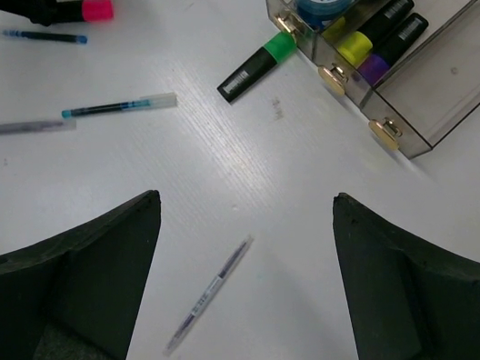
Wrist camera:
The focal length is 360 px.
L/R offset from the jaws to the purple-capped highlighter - right: 16 centimeters
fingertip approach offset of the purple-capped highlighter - 27 centimeters
